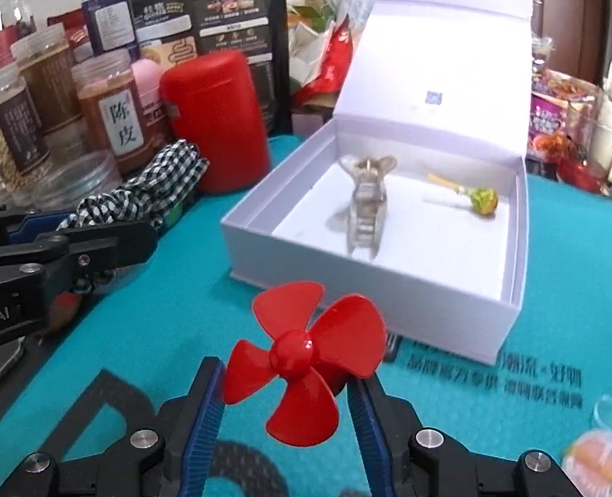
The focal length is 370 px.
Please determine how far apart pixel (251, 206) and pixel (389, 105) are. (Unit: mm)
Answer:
209 millimetres
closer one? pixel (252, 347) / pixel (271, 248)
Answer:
Pixel (252, 347)
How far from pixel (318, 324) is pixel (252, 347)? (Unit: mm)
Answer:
23 millimetres
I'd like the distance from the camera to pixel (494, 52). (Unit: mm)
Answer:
368 millimetres
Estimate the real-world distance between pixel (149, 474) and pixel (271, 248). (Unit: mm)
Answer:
208 millimetres
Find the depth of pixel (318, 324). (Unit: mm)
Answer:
106 millimetres
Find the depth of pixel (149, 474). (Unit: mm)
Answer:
64 millimetres
